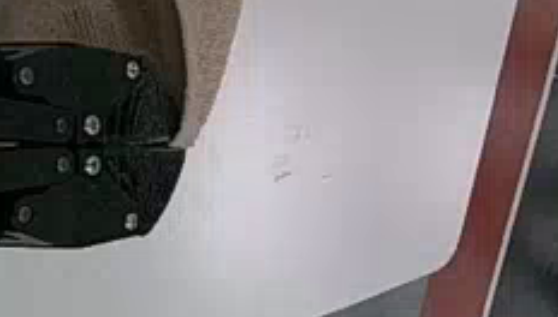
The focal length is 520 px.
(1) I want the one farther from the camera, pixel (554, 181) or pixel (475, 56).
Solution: pixel (554, 181)
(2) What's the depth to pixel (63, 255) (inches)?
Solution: 11.7 in
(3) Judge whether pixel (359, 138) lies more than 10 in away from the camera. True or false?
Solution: true
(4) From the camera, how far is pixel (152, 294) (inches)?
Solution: 13.6 in
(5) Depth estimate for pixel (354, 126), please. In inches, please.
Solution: 16.8 in
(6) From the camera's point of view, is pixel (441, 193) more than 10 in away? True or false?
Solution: true
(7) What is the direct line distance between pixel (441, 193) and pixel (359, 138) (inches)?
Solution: 6.9 in
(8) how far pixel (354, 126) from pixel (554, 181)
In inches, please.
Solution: 138.3 in
